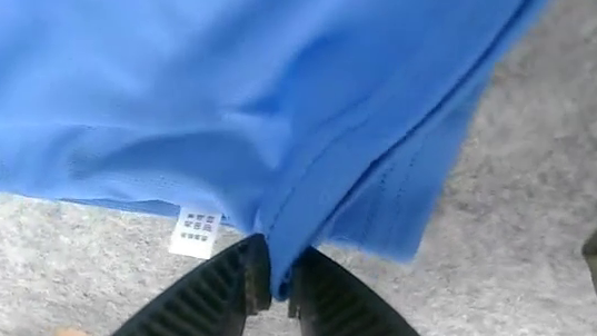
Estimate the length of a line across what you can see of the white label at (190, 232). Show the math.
Real span ≈ 1.6 cm
Edges: (175, 228), (216, 239)
Span in the image = √((216 - 175)² + (239 - 228)²) = 42 px
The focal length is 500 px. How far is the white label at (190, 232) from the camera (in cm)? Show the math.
Depth = focal length · real span / span in the image = 500 · 1.6 / 42 = 19.0 cm
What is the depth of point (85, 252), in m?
0.213
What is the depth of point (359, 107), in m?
0.141
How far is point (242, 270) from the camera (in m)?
0.117
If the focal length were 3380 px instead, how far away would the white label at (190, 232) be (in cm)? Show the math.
Depth = focal length · real span / span in the image = 3380 · 1.6 / 42 = 128.8 cm
